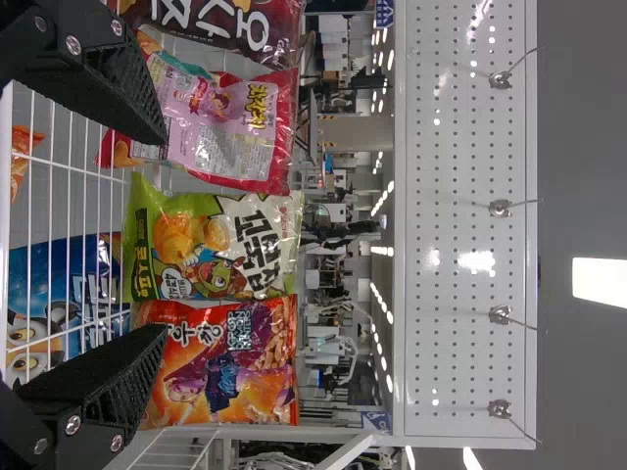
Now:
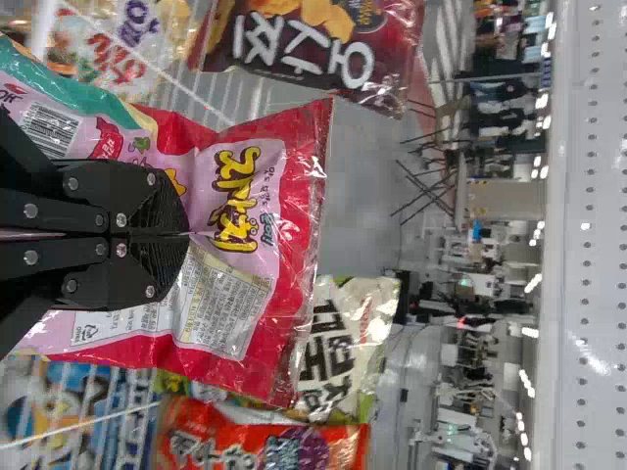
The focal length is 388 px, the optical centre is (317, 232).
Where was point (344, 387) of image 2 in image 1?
[275, 270]
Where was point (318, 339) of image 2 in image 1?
[254, 238]
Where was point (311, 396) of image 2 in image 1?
[254, 279]
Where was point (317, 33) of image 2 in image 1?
[224, 3]
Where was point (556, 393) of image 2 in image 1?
[402, 247]
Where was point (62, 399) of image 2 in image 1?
[28, 326]
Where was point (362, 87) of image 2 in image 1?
[263, 49]
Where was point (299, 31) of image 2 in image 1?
[208, 0]
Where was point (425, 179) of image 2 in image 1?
hidden
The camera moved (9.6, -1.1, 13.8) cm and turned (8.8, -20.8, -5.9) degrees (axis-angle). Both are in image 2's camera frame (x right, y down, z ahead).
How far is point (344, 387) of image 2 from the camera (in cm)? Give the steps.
Match in image 1: (275, 270)
Lens distortion: small
Without the rotation = (275, 270) rotated by (-8.8, 20.8, 5.9) degrees = (412, 337)
Parallax in x = 412 - 344 = 68 px
Pixels from centre = 412 - 317 = 95 px
Depth = (focal length * move right - pixels from centre * move ahead) / parallax = (388 * 9.6 - 95 * 13.8) / 68 = (3724.8 - 1311) / 68 = 2413.8 / 68 = 35.5 cm
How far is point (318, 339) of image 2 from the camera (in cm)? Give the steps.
Match in image 1: (254, 238)
Lens distortion: small
Without the rotation = (254, 238) rotated by (-8.8, 20.8, 5.9) degrees = (393, 300)
Parallax in x = 393 - 318 = 75 px
Pixels from centre = 393 - 317 = 76 px
Depth = (focal length * move right - pixels from centre * move ahead) / parallax = (388 * 9.6 - 76 * 13.8) / 75 = (3724.8 - 1048.8) / 75 = 2676 / 75 = 35.7 cm
